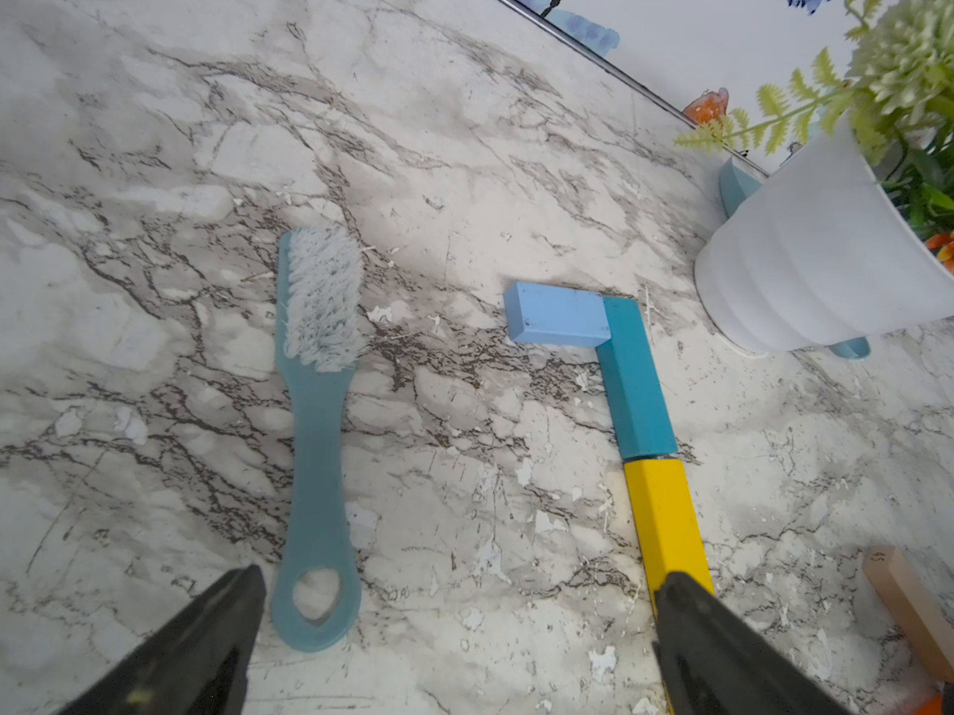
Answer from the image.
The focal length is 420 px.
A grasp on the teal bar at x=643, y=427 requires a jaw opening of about 1.2 inches.
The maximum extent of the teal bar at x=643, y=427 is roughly 3.5 inches.
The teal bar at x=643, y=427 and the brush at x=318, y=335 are 6.9 inches apart.
